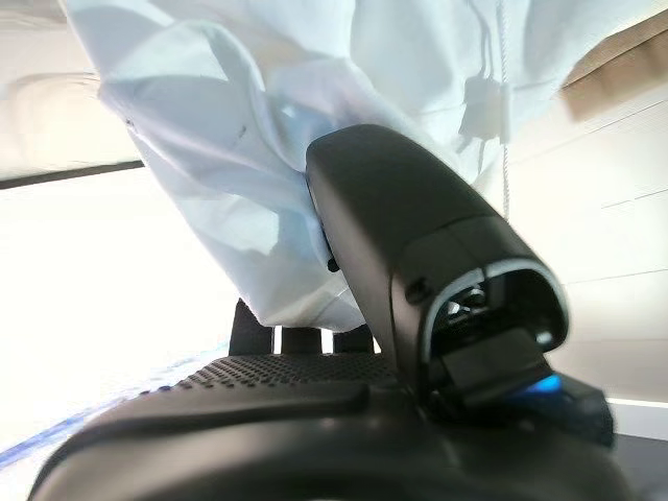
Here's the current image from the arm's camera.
Could you estimate how far the spot at pixel (528, 382) is from the camera? Tell me briefly. The camera is 1.8 inches from the spot at pixel (528, 382).
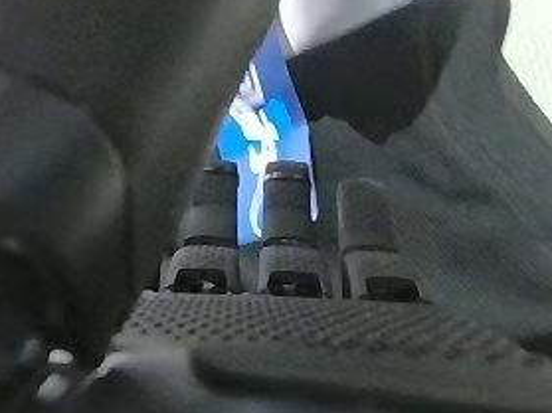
Could you estimate how far the spot at pixel (367, 149) is from the camera? Tell me briefly. The camera is 10.3 inches from the spot at pixel (367, 149).
